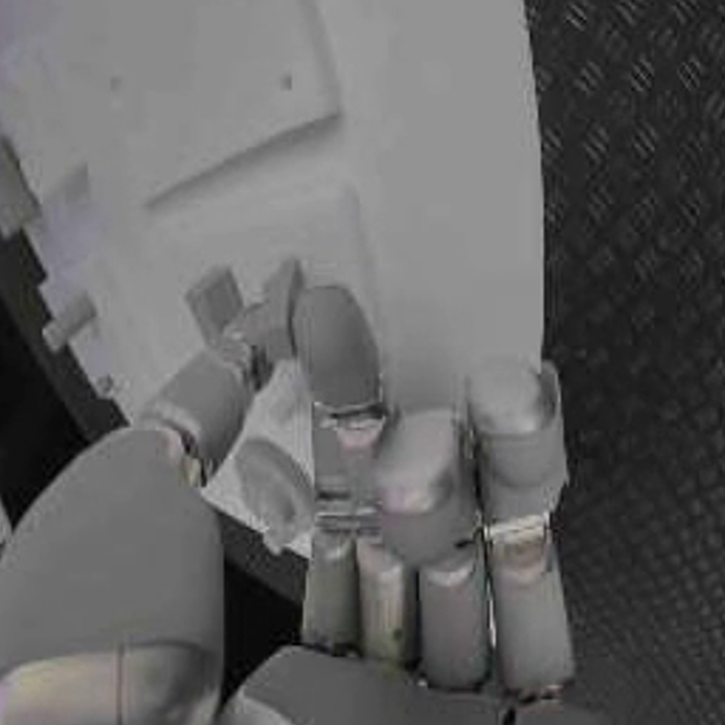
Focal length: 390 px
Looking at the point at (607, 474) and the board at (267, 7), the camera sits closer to the board at (267, 7).
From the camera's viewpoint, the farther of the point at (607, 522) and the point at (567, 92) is the point at (607, 522).
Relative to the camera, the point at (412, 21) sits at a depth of 8.2 cm.
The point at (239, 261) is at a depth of 13.6 cm.
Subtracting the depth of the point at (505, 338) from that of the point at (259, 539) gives 22.8 cm.
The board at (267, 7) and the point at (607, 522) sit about 17.4 cm from each other.
